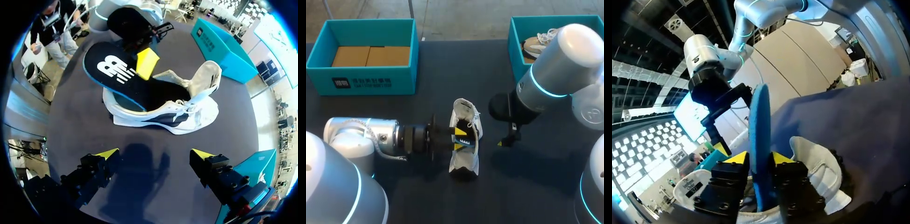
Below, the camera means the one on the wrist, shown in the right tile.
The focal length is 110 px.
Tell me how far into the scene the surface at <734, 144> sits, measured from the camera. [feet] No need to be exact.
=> 6 feet or so.
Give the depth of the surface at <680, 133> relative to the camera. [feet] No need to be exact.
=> The depth is 18 feet.
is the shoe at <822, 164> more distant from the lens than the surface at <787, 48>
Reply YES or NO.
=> NO
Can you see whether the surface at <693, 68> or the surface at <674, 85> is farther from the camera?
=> Probably the surface at <674, 85>.
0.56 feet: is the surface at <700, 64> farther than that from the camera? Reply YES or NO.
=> YES
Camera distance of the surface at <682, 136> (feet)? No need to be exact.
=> Maybe 18 feet.
